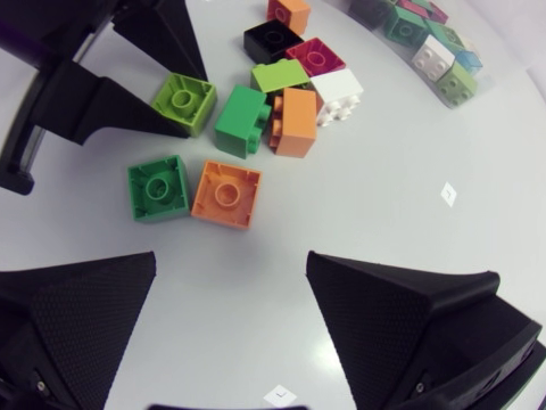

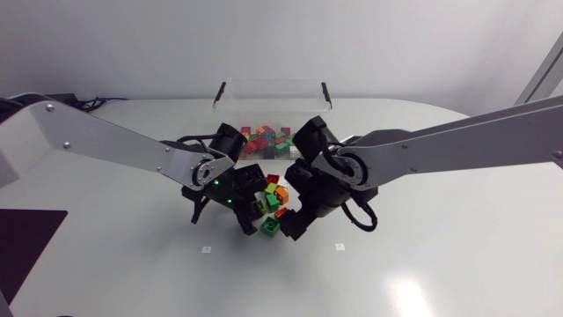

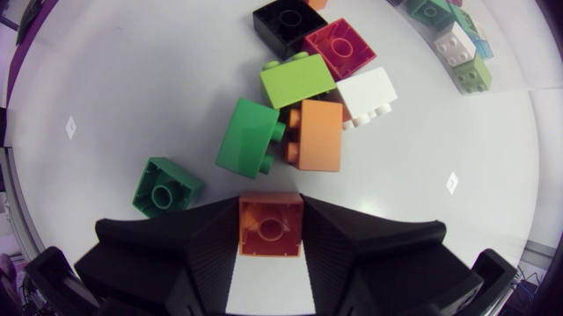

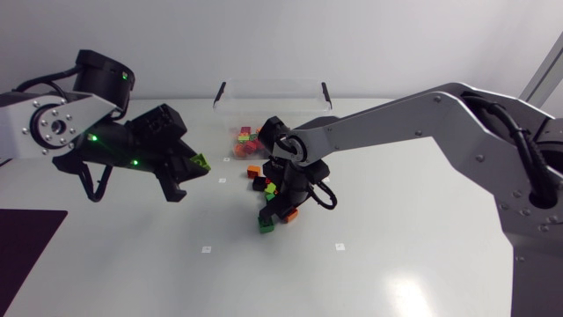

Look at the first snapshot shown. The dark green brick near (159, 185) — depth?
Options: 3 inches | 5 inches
5 inches
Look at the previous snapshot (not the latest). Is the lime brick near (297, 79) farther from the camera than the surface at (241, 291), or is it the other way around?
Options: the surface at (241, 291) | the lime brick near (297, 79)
the surface at (241, 291)
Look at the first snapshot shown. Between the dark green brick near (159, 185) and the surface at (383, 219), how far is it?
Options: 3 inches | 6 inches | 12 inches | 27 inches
6 inches
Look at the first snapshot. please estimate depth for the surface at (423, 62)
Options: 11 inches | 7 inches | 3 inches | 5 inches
7 inches
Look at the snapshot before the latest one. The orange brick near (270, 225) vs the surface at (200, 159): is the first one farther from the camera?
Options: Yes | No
No
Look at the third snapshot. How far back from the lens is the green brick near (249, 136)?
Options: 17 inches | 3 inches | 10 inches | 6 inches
3 inches
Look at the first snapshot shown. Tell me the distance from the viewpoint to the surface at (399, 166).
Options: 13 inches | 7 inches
7 inches
